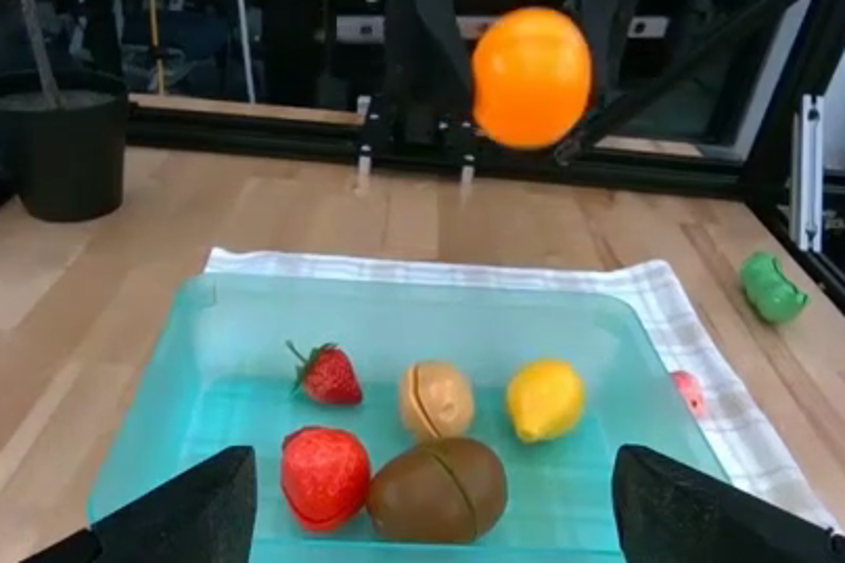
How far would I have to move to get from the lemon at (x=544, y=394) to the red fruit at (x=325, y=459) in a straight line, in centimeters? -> 13.1
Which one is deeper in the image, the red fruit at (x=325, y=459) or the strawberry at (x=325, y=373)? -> strawberry
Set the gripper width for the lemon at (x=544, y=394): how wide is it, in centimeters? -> 4.3
